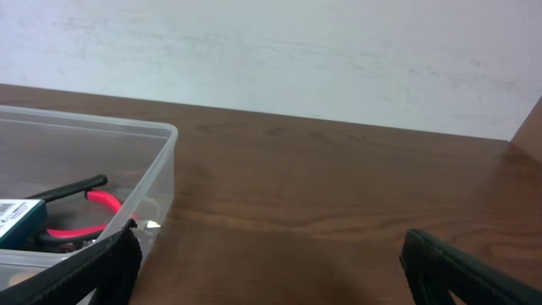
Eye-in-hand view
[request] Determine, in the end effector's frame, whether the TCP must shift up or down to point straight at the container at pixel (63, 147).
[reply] down
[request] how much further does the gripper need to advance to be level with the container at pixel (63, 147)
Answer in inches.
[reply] 8.9 inches
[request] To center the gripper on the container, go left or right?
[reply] left
